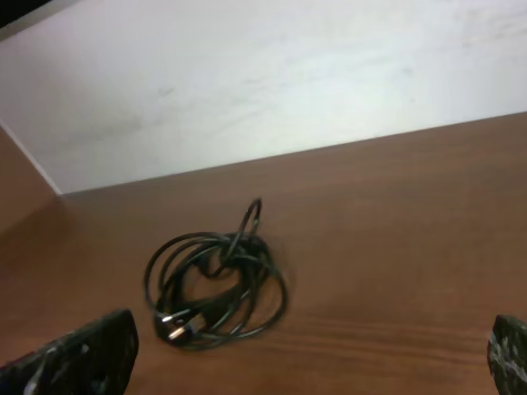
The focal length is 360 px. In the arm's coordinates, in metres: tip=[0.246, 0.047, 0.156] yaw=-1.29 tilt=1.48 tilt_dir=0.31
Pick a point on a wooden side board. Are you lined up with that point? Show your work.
Wooden side board: pixel (437, 228)
Going straight down, the gripper lands: below the image
Gap right in the image ~ 0.076 m
Gap up in the image ~ 0.249 m
Image right, in the arm's axes = (cos(yaw), sin(yaw)) = (cos(-1.29), sin(-1.29)) = (0.277, -0.961)
Image up, in the arm's axes = (-sin(yaw), cos(yaw)) = (0.961, 0.277)
Move = gap right * image right + gap up * image up = 0.076 * (0.277, -0.961) + 0.249 * (0.961, 0.277) = (0.260, -0.004) m
Target = tip + move = (0.246, 0.047) + (0.260, -0.004) = (0.506, 0.043) m
Length of the move = sqrt(0.260**2 + (-0.004)**2) = 0.260 m
Lined up (within 0.02 m)? 0.260 >= 0.02, so no
